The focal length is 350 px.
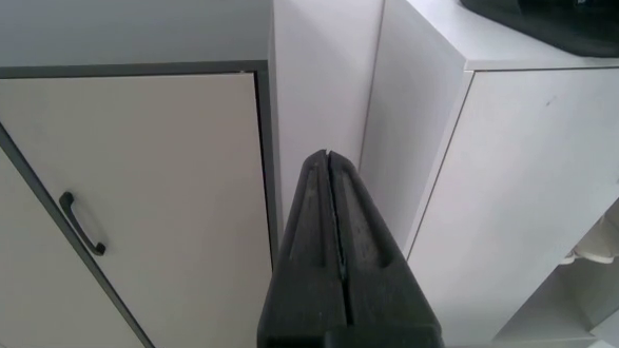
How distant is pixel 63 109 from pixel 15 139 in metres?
0.07

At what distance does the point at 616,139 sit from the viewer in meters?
0.37

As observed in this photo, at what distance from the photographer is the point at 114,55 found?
0.30m

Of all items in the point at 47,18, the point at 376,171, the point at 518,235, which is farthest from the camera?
the point at 376,171

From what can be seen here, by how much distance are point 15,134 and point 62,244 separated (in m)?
0.17

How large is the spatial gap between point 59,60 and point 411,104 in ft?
1.20

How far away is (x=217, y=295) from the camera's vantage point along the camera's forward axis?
523mm

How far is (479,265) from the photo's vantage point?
508 mm

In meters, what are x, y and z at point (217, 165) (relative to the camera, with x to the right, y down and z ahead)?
(-0.096, -0.009, 0.354)

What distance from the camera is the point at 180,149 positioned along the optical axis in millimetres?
337

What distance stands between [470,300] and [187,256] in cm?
46.7

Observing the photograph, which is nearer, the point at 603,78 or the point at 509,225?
the point at 603,78

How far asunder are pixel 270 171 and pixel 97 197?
0.20m

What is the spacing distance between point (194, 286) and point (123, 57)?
34.0cm

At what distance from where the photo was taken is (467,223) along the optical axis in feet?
1.45

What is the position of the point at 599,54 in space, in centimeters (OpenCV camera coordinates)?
(25.5, -10.5, 30.5)

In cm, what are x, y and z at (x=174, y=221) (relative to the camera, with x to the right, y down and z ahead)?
(-16.3, 5.8, 40.6)

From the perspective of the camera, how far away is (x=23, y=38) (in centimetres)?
32.4

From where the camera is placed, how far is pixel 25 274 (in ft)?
1.47

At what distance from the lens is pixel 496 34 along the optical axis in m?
0.34

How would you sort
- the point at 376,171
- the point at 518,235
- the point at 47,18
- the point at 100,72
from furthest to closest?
the point at 376,171 → the point at 518,235 → the point at 47,18 → the point at 100,72

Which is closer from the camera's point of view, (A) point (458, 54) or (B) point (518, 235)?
(A) point (458, 54)

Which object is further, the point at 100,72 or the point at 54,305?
the point at 54,305
